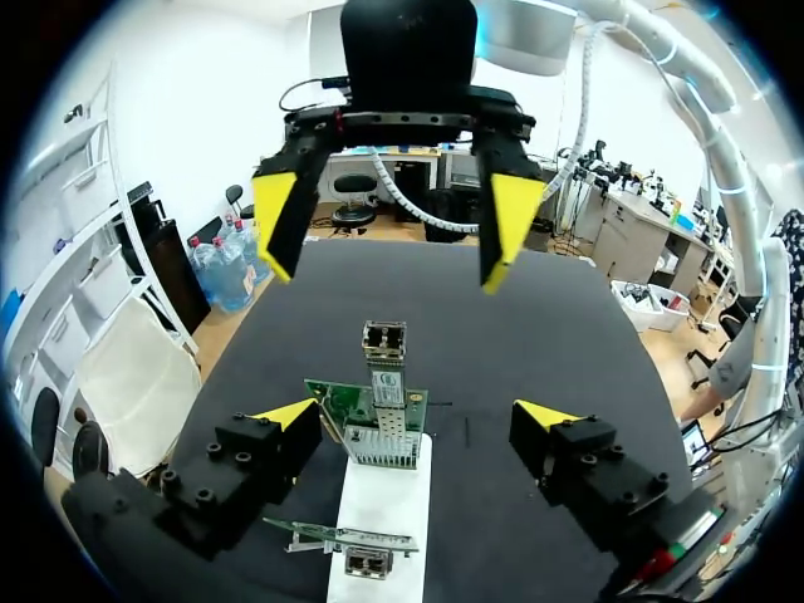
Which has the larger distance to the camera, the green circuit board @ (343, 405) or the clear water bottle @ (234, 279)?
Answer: The clear water bottle.
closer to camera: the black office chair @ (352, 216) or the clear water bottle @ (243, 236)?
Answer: The clear water bottle.
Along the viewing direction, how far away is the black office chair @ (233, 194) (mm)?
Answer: ~1672 millimeters.
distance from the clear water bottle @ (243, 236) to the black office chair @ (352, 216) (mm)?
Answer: ~914 millimeters.
